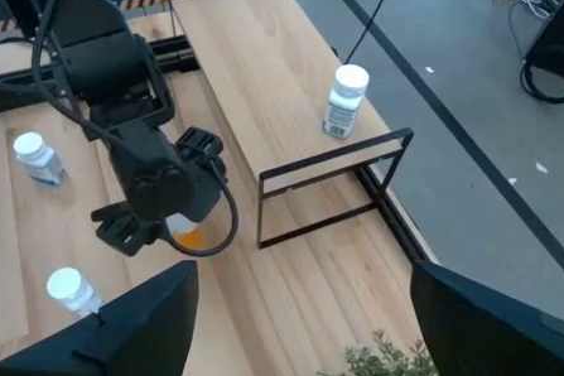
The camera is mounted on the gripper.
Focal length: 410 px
Input: With x increasing to the right across the image, is the x-coordinate of the white medicine bottle located at <70, 289> greater than that of the white cap located at <351, 83>?
Output: no
Input: Relative to the white cap located at <351, 83>, does the gripper go toward or away from it when sliding slightly right in the camera's view?
Output: toward
Input: If y increases upward from the bottom of the image, is the y of the white medicine bottle located at <70, 289> minus the y of the white cap located at <351, 83> positive or negative?
Output: negative
